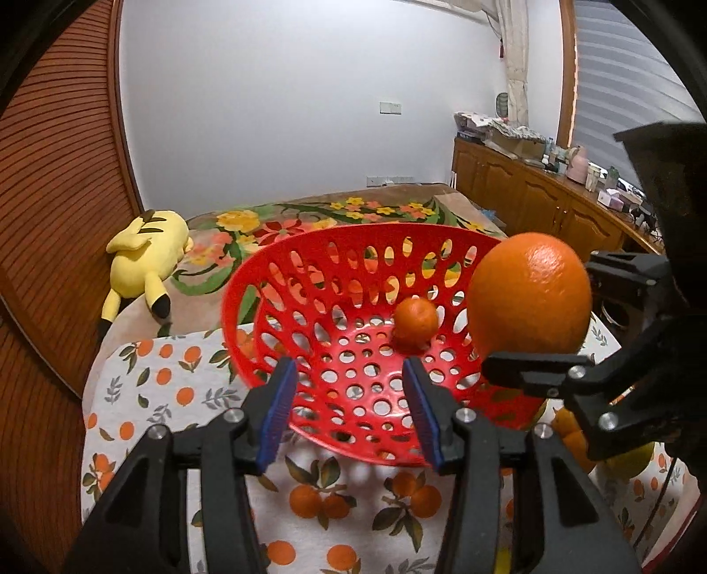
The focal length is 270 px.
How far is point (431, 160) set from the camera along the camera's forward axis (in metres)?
2.008

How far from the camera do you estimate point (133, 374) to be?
22.2 centimetres

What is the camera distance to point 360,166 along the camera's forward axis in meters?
1.926

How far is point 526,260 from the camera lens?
0.380 feet

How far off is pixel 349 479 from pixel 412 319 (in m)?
0.154

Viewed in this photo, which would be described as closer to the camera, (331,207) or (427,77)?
(331,207)

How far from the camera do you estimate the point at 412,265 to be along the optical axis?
0.941 feet

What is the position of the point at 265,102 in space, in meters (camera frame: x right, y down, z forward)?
(-0.573, -1.274, 1.423)

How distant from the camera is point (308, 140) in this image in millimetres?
1695

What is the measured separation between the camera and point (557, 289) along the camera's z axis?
0.103 metres

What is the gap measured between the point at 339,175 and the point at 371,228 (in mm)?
1853

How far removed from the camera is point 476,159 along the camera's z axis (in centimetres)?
172.5

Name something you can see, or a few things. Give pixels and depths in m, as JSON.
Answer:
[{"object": "fruit-print cloth", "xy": [146, 397], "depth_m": 0.204}]

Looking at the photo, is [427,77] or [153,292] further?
[427,77]

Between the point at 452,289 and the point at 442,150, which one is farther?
the point at 442,150

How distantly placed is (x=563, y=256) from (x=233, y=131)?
1.985 meters

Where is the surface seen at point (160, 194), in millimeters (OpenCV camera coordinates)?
(-1451, -751, 1590)

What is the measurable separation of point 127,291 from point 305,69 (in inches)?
66.41
